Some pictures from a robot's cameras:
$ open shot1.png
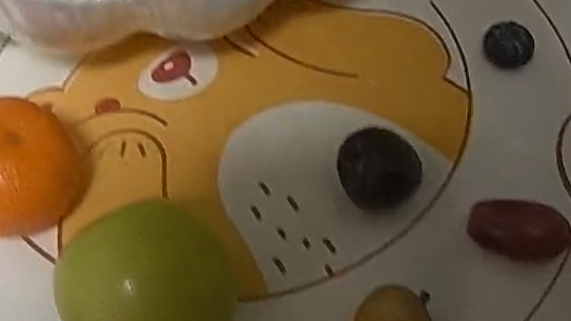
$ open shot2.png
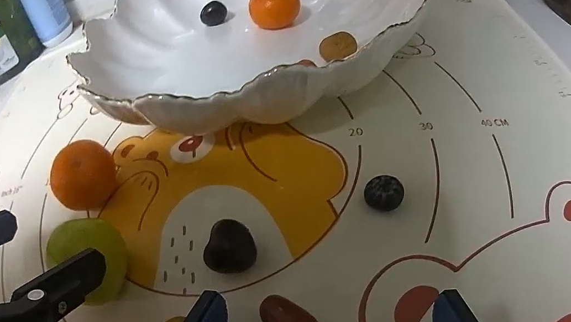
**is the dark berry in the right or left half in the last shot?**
right

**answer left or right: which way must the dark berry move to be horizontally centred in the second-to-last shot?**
left

